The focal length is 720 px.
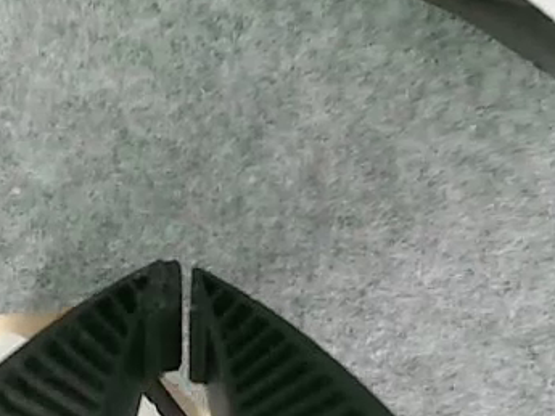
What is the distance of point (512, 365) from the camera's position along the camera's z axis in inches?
10.11

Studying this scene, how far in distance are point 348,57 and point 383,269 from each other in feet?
0.233

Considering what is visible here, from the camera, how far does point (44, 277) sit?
0.226 meters

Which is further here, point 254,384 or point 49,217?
point 49,217

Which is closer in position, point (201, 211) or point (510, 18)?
point (510, 18)

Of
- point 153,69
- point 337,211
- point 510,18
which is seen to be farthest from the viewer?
point 337,211

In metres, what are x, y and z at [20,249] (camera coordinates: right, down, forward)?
(-0.080, 0.013, 0.222)

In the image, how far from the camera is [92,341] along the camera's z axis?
109mm

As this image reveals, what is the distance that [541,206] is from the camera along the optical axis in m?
0.232

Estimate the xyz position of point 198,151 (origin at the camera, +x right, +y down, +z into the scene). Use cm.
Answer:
(-2.3, -1.7, 21.4)

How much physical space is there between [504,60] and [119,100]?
0.111 m

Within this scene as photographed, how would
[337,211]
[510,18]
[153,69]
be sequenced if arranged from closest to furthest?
[510,18] < [153,69] < [337,211]

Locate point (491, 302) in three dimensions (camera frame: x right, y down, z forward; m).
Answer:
(0.070, 0.031, 0.245)

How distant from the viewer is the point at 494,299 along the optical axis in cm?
24.5

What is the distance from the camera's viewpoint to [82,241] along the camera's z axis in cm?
22.3

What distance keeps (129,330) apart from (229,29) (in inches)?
4.34

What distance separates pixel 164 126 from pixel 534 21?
0.102 m

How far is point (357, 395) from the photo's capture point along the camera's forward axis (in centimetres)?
10.1

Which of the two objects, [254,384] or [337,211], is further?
[337,211]

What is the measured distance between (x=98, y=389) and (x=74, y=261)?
0.428 feet

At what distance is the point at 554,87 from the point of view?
215 millimetres

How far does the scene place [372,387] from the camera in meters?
0.256

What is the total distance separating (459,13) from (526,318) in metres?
0.120
